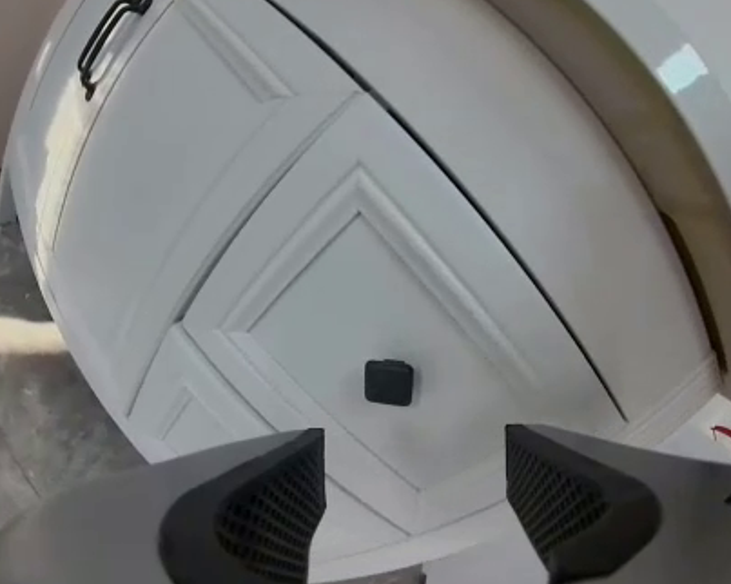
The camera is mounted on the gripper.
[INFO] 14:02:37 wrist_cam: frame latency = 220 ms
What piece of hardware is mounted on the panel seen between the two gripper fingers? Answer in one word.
Knob
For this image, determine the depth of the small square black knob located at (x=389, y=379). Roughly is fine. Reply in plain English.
The depth is 18 centimeters.
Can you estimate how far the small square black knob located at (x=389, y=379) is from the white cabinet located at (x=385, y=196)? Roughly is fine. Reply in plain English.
Around 12 centimeters, point to point.
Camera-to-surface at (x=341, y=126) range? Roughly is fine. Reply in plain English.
The depth is 16 centimeters.
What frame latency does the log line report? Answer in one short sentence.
The reported frame latency is 220 ms.
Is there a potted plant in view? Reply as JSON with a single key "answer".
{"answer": "no"}
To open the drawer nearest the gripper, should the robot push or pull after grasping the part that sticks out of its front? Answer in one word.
Pull
